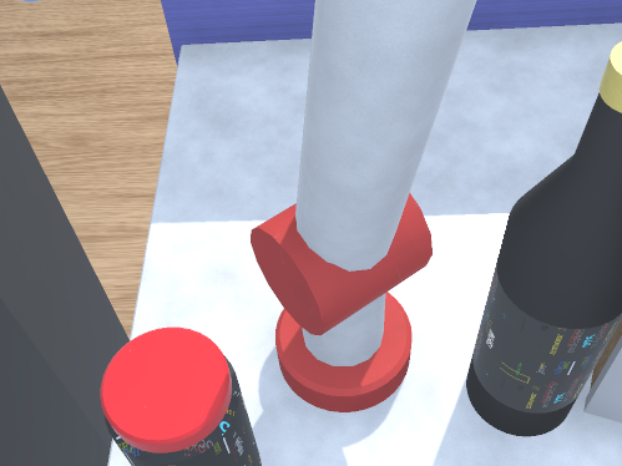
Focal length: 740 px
What is the depth value of the jar at (183, 425)? Reply in plain English.
Depth: 0.385 m.
What is the distance between the camera and the bottle at (575, 252)? Reply in plain English.
Somewhere near 0.372 m.
Let me know the depth of the point at (61, 409). Reply in plain English.
Looks like 1.042 m.
Based on this photo, what's the distance between the bottle at (575, 252) and the jar at (183, 425)? Reply in plain English.
Roughly 0.219 m.
How far does the point at (131, 388) lie from the point of view of this shot? Reply in plain English.
The point at (131, 388) sits about 0.400 m away.
